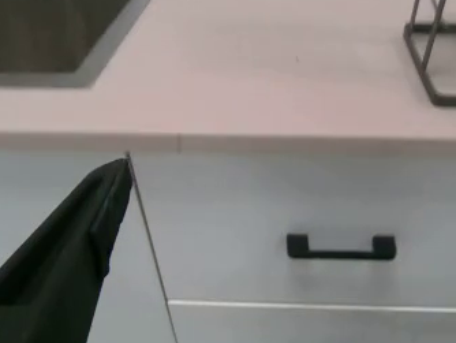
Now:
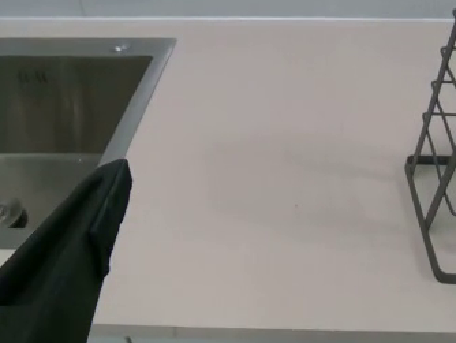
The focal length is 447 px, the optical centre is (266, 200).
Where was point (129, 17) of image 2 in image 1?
out of view
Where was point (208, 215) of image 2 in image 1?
[209, 65]
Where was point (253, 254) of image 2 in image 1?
[254, 89]
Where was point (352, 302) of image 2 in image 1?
[352, 119]
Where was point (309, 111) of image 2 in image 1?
[308, 1]
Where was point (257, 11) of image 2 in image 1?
out of view
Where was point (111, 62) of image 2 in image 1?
out of view
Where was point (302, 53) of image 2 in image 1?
out of view
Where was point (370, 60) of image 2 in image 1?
out of view
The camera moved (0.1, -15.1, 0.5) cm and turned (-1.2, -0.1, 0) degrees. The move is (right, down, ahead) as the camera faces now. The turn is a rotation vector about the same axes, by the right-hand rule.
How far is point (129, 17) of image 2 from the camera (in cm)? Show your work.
In image 1: out of view, so can't triangulate
Depth ~ 74.8 cm
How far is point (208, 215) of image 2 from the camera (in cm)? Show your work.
In image 1: (209, 65)
Lens distortion: small
Without the rotation = (209, 65) rotated by (1.2, 0.1, 0) degrees = (209, 55)
Parallax in y = 55 - 215 = -160 px
Pixels from centre = 55 - 200 = -145 px
Depth = (focal length * move down - pixels from centre * move ahead) / parallax = (447 * (-15.1) - (-145) * 0.5) / (-160) = (-6749.7 - (-72.5)) / (-160) = -6677.2 / (-160) = 41.7 cm
